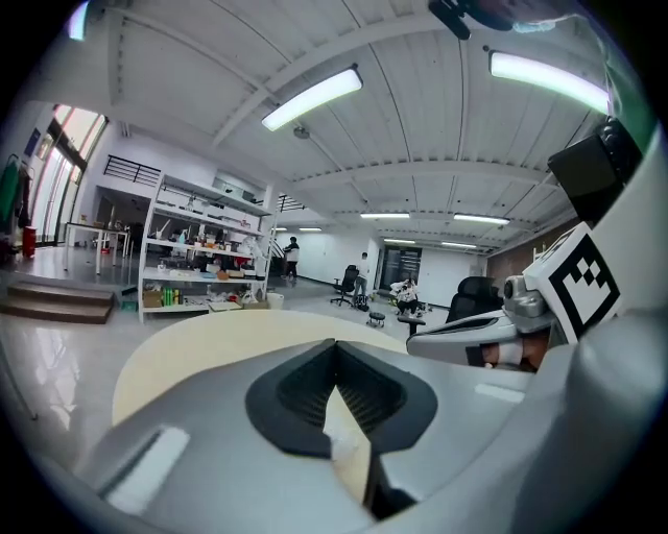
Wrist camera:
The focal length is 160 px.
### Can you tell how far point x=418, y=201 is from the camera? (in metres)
about 3.230 m

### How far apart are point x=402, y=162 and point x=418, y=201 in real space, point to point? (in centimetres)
about 145.0 cm

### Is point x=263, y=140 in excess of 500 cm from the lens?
no

